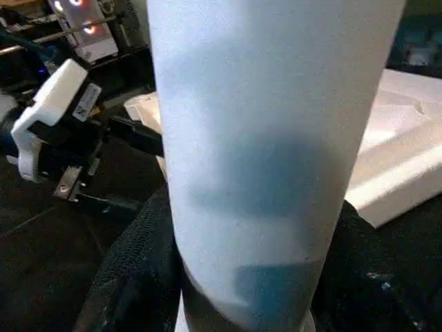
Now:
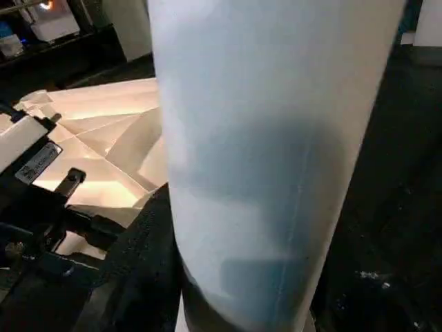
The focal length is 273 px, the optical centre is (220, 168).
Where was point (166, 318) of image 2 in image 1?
on the gripper
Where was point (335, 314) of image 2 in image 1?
on the gripper
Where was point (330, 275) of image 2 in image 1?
on the gripper
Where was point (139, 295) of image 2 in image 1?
on the gripper
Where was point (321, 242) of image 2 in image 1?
on the gripper
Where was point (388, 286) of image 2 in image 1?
on the gripper
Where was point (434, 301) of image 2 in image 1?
out of view
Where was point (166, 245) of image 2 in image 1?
on the gripper
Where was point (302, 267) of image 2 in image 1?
on the gripper
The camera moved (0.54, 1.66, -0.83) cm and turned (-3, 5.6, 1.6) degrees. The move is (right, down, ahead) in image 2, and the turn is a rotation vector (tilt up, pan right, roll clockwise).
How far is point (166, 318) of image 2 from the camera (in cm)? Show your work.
In image 1: it moves with the camera, so can't triangulate
Depth ≈ 6.9 cm
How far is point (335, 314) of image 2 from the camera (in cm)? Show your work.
In image 1: it moves with the camera, so can't triangulate
Depth ≈ 6.8 cm
